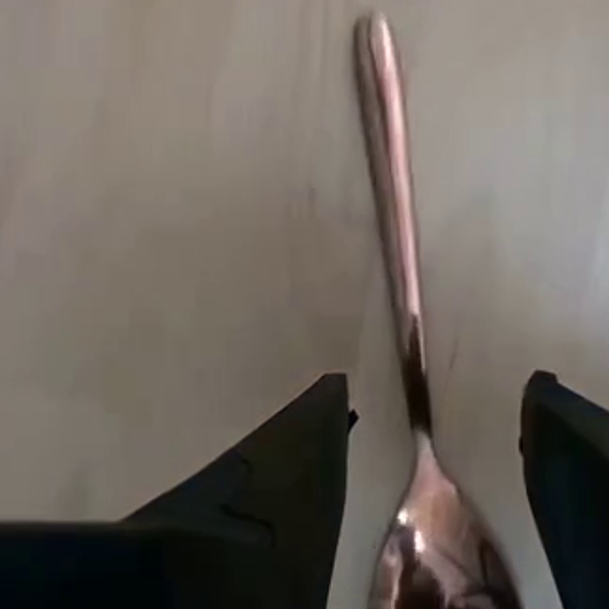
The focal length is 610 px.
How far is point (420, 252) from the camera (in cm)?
13.7
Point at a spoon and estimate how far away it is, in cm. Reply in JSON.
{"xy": [440, 583], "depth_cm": 12.9}
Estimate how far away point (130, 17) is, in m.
0.150
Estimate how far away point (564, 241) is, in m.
0.132
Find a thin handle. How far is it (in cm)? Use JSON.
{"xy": [378, 68], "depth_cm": 14.0}
